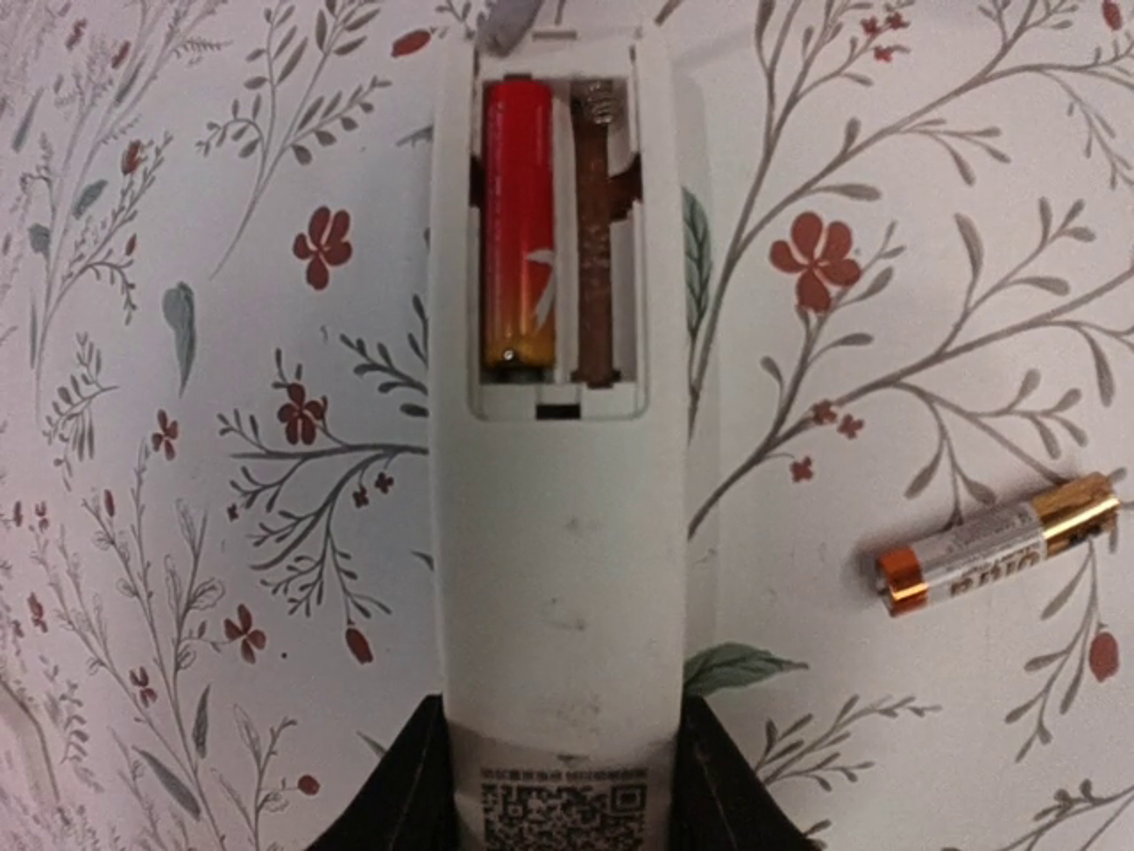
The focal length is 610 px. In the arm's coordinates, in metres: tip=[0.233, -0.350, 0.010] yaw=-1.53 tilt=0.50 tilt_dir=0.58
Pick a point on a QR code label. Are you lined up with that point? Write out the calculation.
QR code label: at (596, 811)
Going straight down, the gripper lands at: (577, 699)
Error right in the image ~ 0.012 m
Error up in the image ~ 0.005 m (measured in the arm's xy plane; from this camera angle, the point appears below the landing spot)
Image right, in the arm's axes = (cos(yaw), sin(yaw)) = (cos(-1.53), sin(-1.53)) = (0.041, -0.999)
Image up, in the arm's axes = (-sin(yaw), cos(yaw)) = (0.999, 0.041)
Move = error right * image right + error up * image up = 0.012 * (0.041, -0.999) + 0.005 * (0.999, 0.041) = (0.005, -0.012) m
New position = tip + move = (0.233, -0.350) + (0.005, -0.012) = (0.238, -0.362) m
Distance to move = sqrt(0.005**2 + (-0.012)**2) = 0.013 m
Lined up (within 0.02 m)? 0.013 < 0.02, so yes
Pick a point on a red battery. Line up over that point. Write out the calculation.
Red battery: at (518, 291)
Going straight down, the gripper lands at: (577, 699)
Error right in the image ~ -0.002 m
Error up in the image ~ 0.069 m
Image right, in the arm's axes = (cos(yaw), sin(yaw)) = (cos(-1.53), sin(-1.53)) = (0.041, -0.999)
Image up, in the arm's axes = (-sin(yaw), cos(yaw)) = (0.999, 0.041)
Move = error right * image right + error up * image up = -0.002 * (0.041, -0.999) + 0.069 * (0.999, 0.041) = (0.069, 0.005) m
New position = tip + move = (0.233, -0.350) + (0.069, 0.005) = (0.302, -0.345) m
Distance to move = sqrt(0.069**2 + 0.005**2) = 0.069 m
Already lined up (within 0.02 m)? 0.069 >= 0.02, so no
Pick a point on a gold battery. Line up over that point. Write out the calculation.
Gold battery: at (1010, 539)
Going straight down, the gripper lands at: (577, 699)
Error right in the image ~ 0.070 m
Error up in the image ~ 0.033 m
Image right, in the arm's axes = (cos(yaw), sin(yaw)) = (cos(-1.53), sin(-1.53)) = (0.041, -0.999)
Image up, in the arm's axes = (-sin(yaw), cos(yaw)) = (0.999, 0.041)
Move = error right * image right + error up * image up = 0.070 * (0.041, -0.999) + 0.033 * (0.999, 0.041) = (0.036, -0.069) m
New position = tip + move = (0.233, -0.350) + (0.036, -0.069) = (0.269, -0.419) m
Distance to move = sqrt(0.036**2 + (-0.069)**2) = 0.078 m
Already lined up (within 0.02 m)? 0.078 >= 0.02, so no
